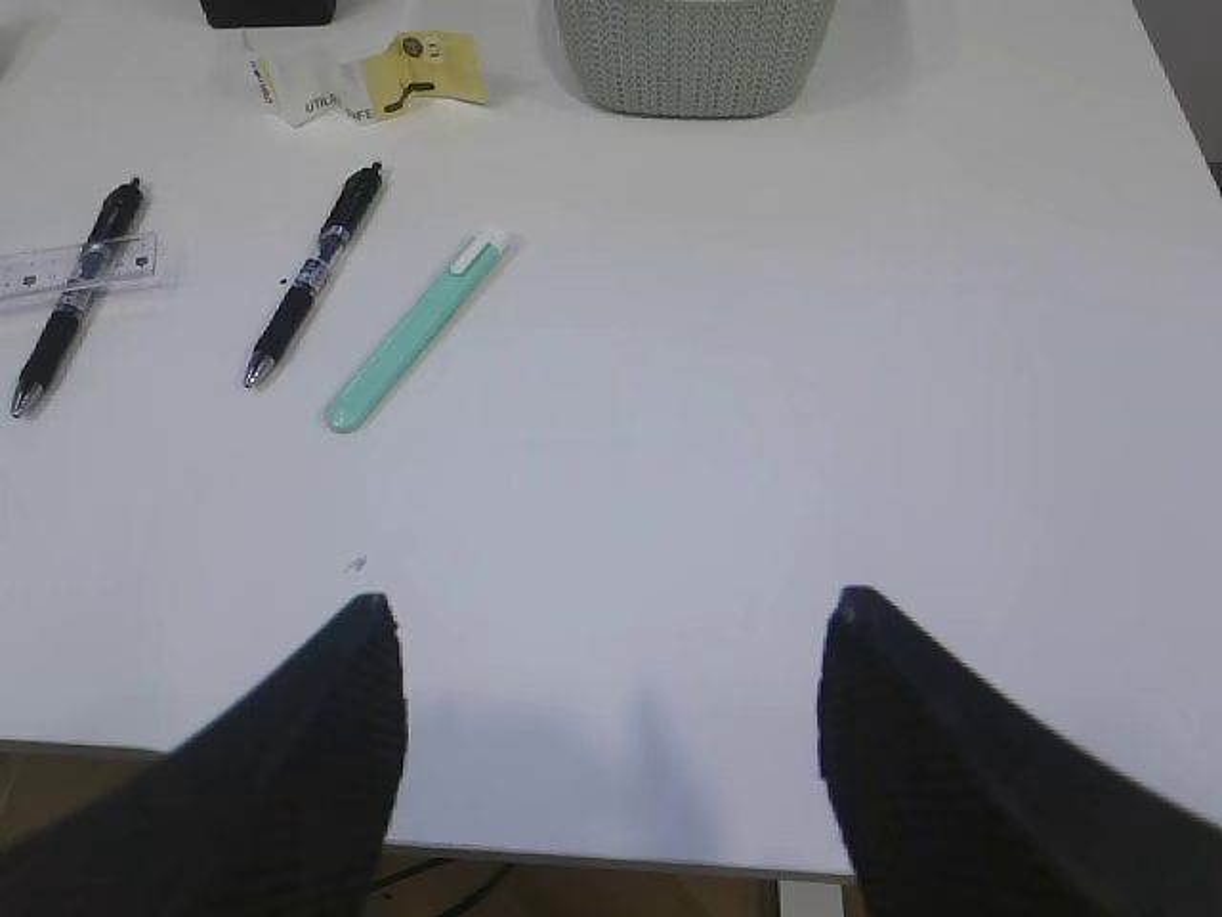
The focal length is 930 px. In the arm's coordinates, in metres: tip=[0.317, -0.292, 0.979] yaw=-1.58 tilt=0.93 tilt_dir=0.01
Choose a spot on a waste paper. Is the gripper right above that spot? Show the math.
Waste paper: pixel (363, 75)
Where the gripper would land: (610, 816)
Offset right in the picture ≈ -0.124 m
Offset up in the picture ≈ 0.366 m
Picture right, in the arm's axes = (cos(yaw), sin(yaw)) = (cos(-1.58), sin(-1.58)) = (-0.009, -1.000)
Picture up, in the arm's axes = (-sin(yaw), cos(yaw)) = (1.000, -0.009)
Move = offset right × picture right + offset up × picture up = -0.124 × (-0.009, -1.000) + 0.366 × (1.000, -0.009) = (0.367, 0.121) m
Goal = tip + move = (0.317, -0.292) + (0.367, 0.121) = (0.684, -0.171) m
Length of the move = √(0.367² + 0.121²) = 0.386 m
Lined up (within 0.02 m)? 0.386 ≥ 0.02, so no
